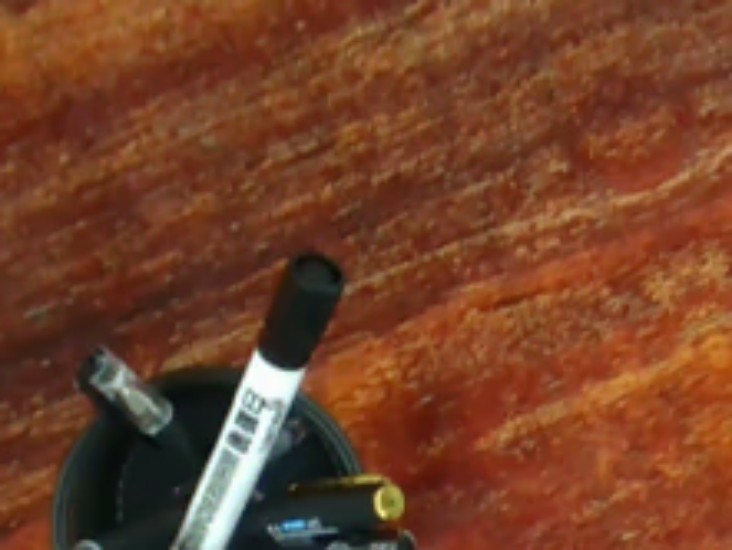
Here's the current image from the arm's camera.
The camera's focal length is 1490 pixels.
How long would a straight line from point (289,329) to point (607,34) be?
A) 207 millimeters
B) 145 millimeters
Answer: A
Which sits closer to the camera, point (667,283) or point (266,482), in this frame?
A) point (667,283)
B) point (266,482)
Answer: B
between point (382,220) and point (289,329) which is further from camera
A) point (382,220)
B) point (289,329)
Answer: A
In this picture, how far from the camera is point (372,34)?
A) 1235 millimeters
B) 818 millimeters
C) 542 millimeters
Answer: C
